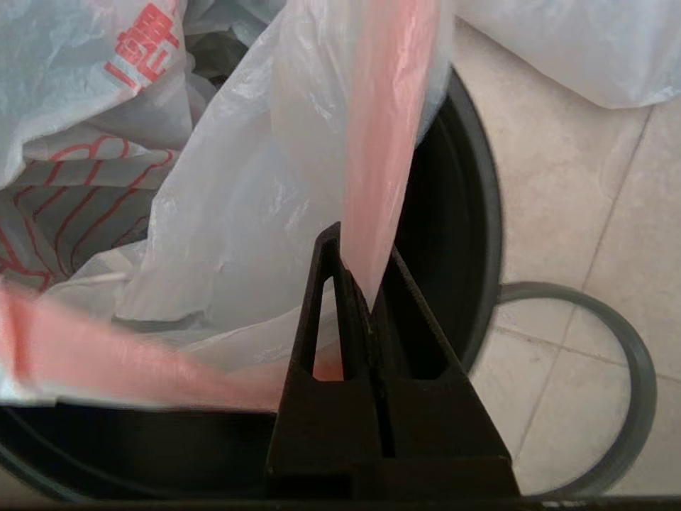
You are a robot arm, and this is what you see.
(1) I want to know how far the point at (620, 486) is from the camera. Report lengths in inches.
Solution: 20.9 in
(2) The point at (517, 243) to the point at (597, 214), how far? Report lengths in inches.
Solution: 3.3 in
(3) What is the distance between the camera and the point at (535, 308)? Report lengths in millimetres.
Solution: 472 mm
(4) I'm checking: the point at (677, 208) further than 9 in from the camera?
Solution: yep
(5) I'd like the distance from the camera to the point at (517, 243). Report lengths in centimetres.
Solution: 46.1 cm
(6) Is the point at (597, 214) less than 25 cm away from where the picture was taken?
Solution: nope
